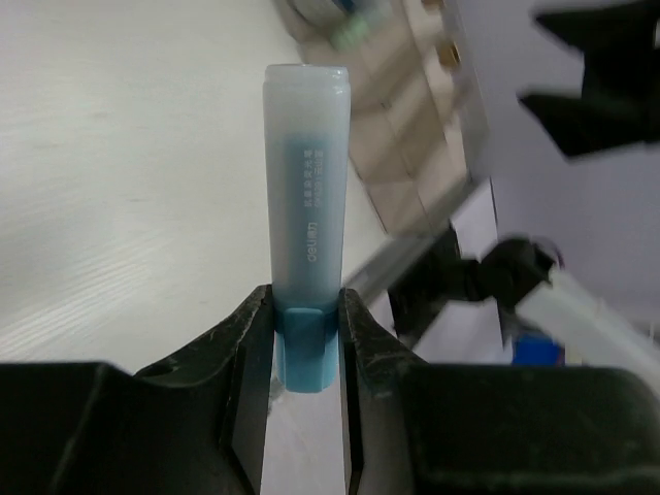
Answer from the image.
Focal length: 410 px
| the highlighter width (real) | 2.1 centimeters |
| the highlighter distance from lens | 10.8 centimeters |
